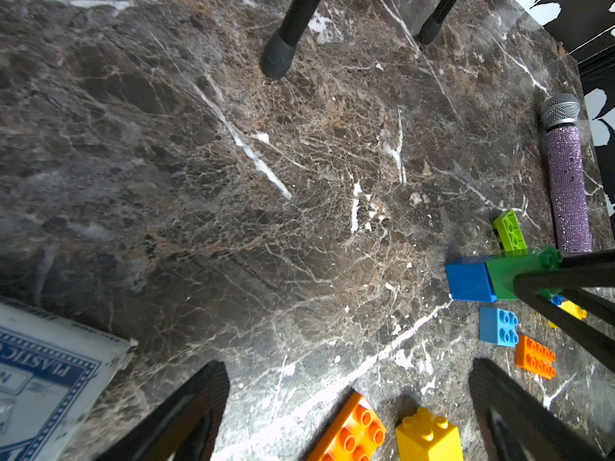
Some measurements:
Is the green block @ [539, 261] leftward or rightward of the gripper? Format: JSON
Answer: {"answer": "right"}
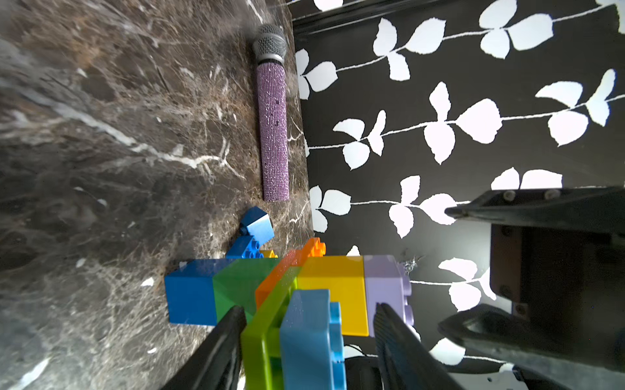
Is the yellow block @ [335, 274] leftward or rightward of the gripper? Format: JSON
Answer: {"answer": "right"}
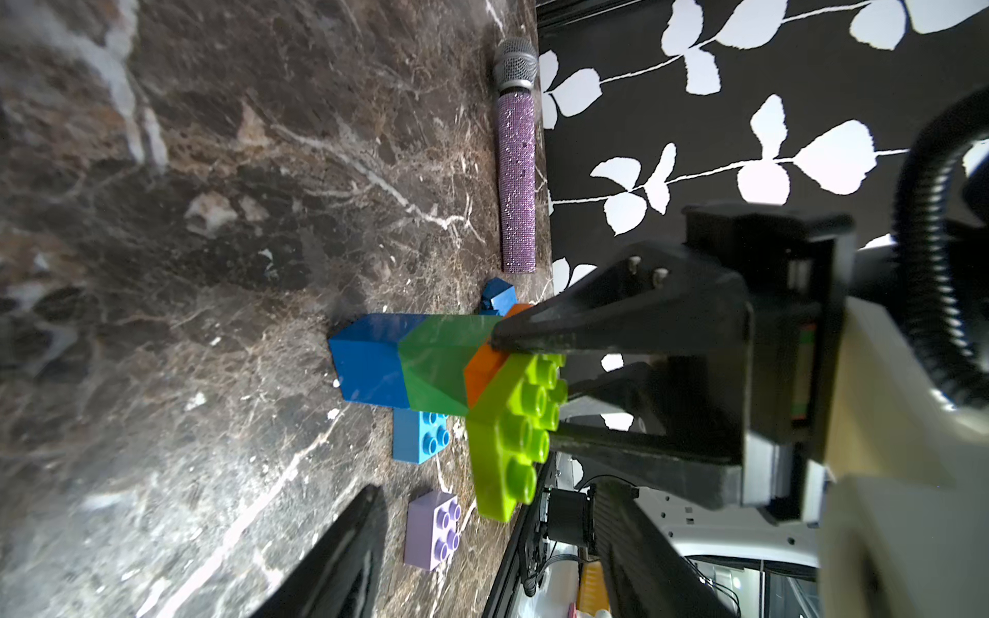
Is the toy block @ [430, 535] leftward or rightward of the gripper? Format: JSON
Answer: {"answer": "left"}
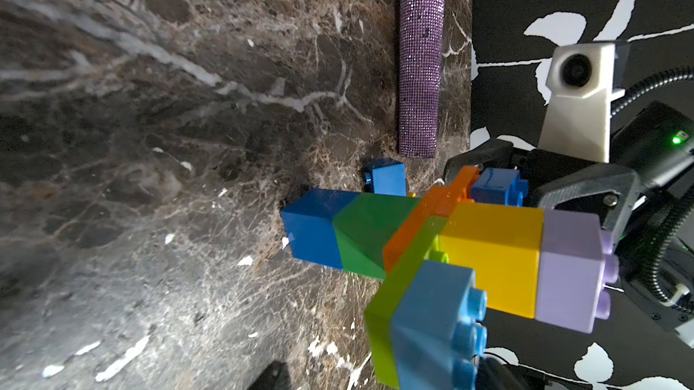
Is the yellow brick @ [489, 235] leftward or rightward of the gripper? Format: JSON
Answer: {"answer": "right"}
